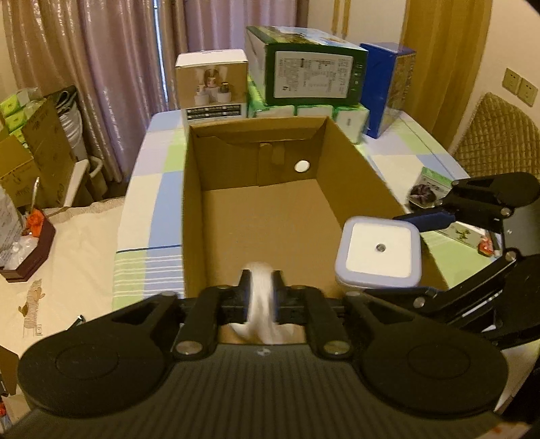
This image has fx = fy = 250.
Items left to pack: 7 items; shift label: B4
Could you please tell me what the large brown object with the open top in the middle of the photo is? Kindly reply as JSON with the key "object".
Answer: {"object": "cardboard box"}
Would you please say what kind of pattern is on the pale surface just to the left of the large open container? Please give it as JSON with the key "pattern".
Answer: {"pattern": "checked"}
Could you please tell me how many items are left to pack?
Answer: There are 7 items left to pack.
When you look at this photo, can you tell me which of the two, the spot located at (435, 184) or pixel (422, 308), is positioned farther away from the camera that took it? Reply in plain English.
Answer: The spot located at (435, 184), it's more distant.
Please report the distance between the lens and the cardboard box located at (256, 216). A rough figure will do. Reply in plain English.
Answer: About 15 in.
At what distance from the camera does the spot located at (148, 188) appear? A rough figure will do. Reply in plain English.
Answer: It's about 17 in away.
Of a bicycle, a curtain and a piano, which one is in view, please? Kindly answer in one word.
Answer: Curtain
